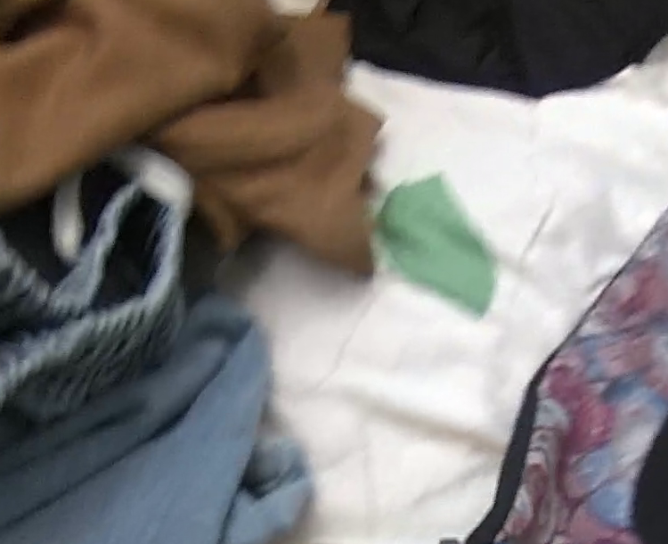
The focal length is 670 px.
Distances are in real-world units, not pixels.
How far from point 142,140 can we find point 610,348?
215mm

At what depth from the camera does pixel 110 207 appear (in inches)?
9.58

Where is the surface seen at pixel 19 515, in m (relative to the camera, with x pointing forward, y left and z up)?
(0.203, 0.114, -0.076)

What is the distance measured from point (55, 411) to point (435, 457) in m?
0.147

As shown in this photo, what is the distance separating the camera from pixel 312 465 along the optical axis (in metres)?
0.255

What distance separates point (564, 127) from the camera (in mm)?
346

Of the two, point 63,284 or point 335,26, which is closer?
point 63,284

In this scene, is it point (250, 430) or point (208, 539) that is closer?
point (208, 539)

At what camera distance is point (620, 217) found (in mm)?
325

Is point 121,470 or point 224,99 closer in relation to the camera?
point 121,470

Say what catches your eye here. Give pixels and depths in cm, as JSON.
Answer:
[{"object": "bear-print cloth", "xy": [598, 396], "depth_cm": 25.9}]

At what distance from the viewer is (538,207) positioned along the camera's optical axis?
1.017 feet

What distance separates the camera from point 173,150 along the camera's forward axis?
259mm

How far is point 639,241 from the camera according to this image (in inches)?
12.57

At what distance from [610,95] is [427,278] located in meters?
0.178

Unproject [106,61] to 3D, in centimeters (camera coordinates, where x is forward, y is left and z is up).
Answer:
(24.8, 9.3, 8.6)

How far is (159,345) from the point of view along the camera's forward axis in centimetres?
26.2

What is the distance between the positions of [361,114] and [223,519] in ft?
0.637
